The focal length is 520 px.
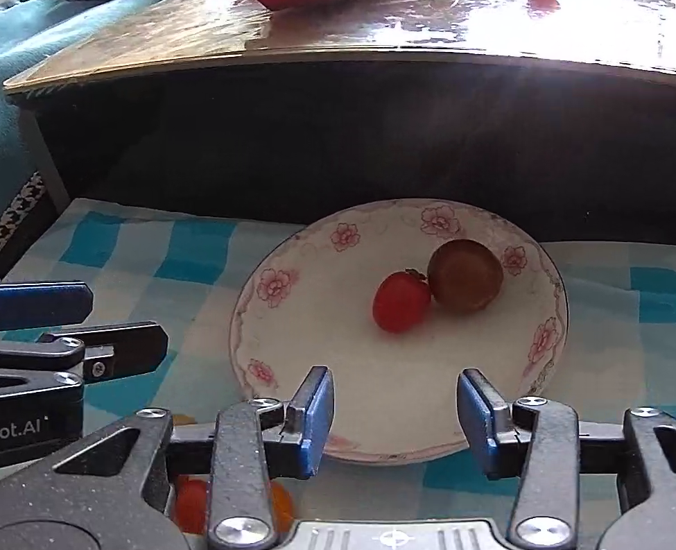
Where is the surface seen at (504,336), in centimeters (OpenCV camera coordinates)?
(8.6, 3.2, 25.8)

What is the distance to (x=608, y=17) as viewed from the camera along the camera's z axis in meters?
0.27

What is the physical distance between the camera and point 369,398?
25.6 centimetres

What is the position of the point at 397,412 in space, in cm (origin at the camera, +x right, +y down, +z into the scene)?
(2.8, 6.8, 24.6)

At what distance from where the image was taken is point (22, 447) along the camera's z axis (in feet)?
0.37

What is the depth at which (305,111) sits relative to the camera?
29.2cm

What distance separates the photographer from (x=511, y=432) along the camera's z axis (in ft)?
0.30

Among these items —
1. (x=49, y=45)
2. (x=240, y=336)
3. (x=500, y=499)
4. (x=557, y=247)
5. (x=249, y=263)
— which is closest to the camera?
(x=500, y=499)

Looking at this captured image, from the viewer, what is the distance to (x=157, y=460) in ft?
0.26

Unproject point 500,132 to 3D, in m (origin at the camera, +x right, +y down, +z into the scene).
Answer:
(0.088, -0.078, 0.263)

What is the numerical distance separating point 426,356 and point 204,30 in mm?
272

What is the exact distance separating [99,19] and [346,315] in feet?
1.56

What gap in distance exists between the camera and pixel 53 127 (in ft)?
1.26

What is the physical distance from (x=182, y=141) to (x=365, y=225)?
14.4cm

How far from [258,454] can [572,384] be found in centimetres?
20.8

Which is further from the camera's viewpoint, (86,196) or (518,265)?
(86,196)

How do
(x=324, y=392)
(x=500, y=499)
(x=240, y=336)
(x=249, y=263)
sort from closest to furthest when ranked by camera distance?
1. (x=324, y=392)
2. (x=500, y=499)
3. (x=240, y=336)
4. (x=249, y=263)

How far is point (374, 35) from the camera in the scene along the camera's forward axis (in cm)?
26.3

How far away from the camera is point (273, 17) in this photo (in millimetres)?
332

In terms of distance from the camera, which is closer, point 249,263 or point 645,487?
point 645,487

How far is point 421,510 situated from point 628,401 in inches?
4.57

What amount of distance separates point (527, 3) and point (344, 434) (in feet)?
0.99
